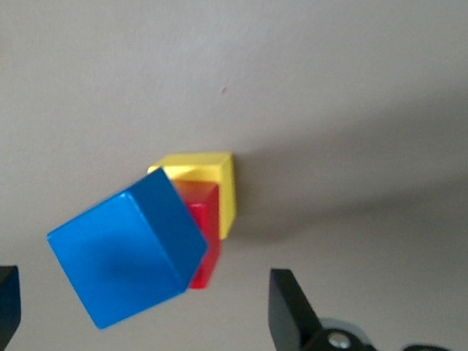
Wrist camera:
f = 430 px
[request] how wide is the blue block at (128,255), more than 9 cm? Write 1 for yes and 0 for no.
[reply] 0
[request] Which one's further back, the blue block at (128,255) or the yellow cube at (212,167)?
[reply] That would be the yellow cube.
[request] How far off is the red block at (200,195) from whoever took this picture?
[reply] Roughly 0.229 m.
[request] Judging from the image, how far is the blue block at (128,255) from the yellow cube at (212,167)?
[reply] Around 0.107 m.
